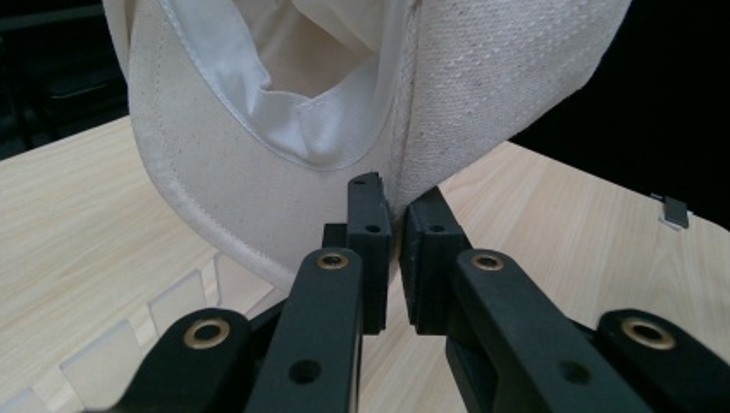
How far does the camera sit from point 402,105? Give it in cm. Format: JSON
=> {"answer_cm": 8.8}
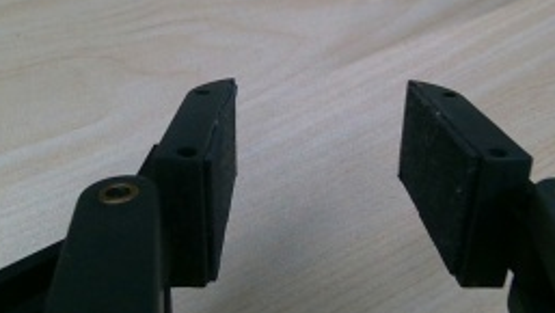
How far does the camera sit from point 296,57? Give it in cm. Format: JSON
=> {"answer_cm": 16.5}
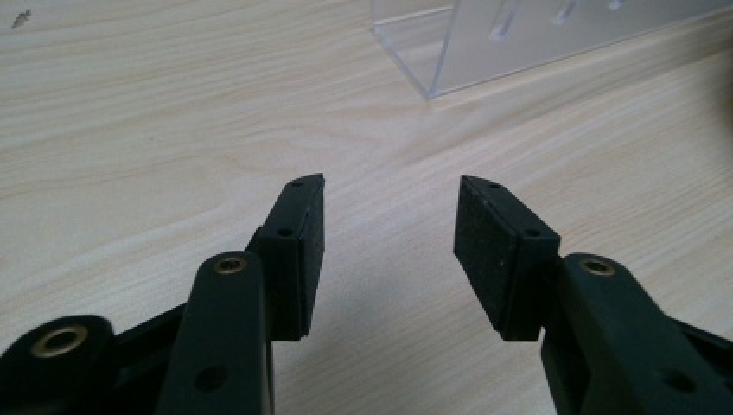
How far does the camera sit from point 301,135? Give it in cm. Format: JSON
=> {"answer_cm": 17.0}
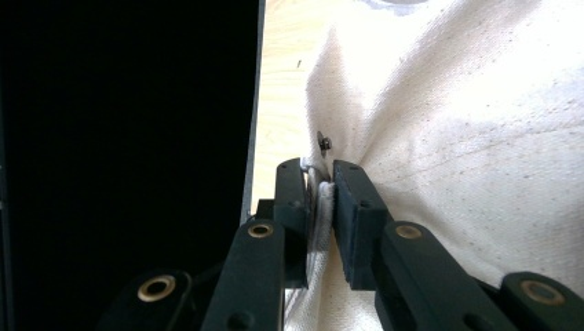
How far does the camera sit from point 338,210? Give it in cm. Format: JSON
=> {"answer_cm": 9.5}
